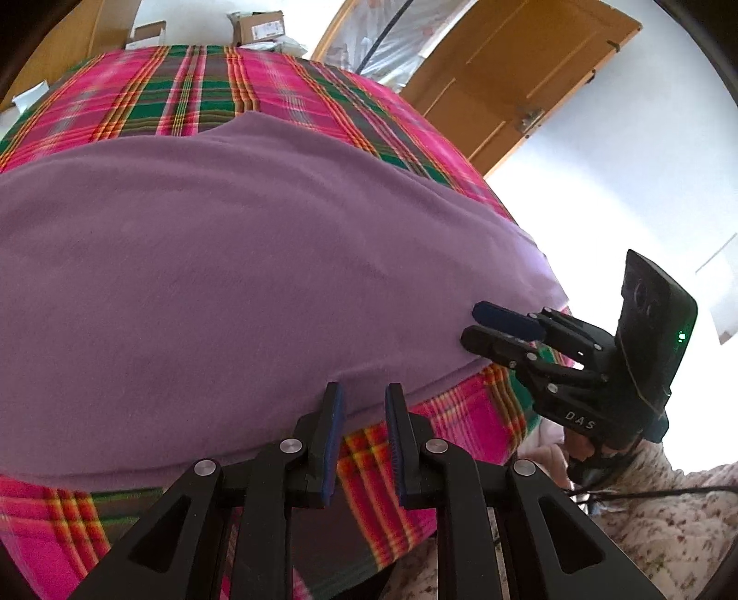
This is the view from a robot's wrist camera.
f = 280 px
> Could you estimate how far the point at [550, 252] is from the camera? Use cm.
128.8 cm
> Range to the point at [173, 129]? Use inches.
6.2 in
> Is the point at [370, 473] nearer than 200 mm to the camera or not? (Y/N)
Y
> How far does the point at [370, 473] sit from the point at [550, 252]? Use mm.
1591 mm
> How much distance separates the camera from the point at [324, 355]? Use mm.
135 mm
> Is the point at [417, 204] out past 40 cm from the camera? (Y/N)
N
